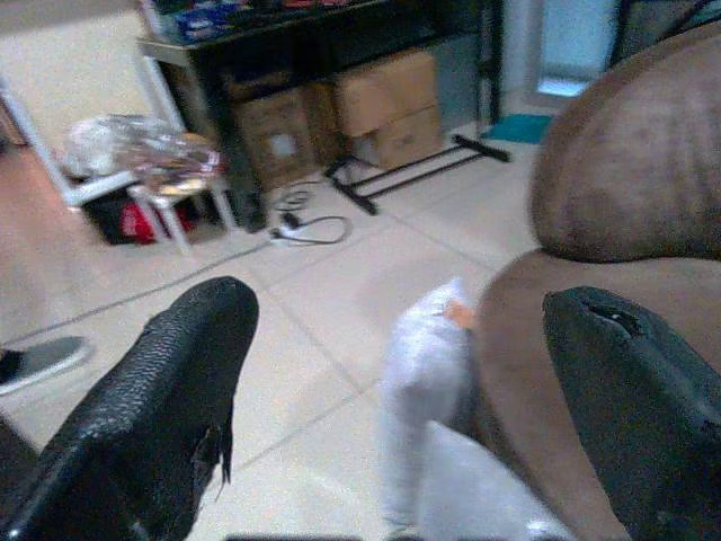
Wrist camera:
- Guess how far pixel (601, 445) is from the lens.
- Maybe 8.3 cm.
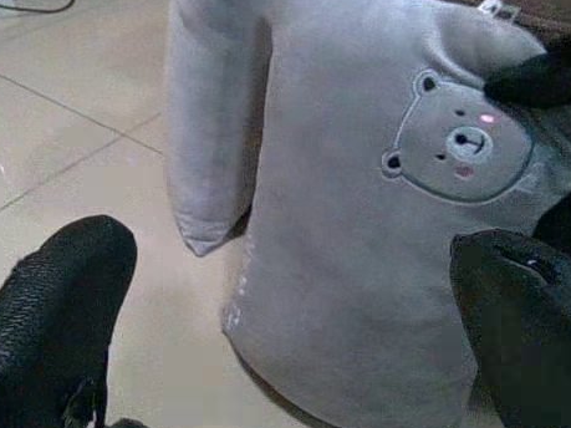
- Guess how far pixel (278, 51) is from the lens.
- Maybe 42.1 cm.
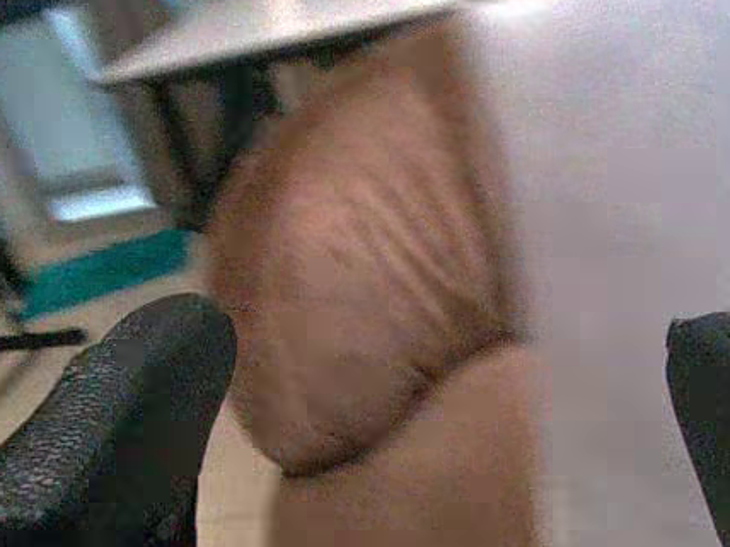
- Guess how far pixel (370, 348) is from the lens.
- Maybe 69.8 cm.
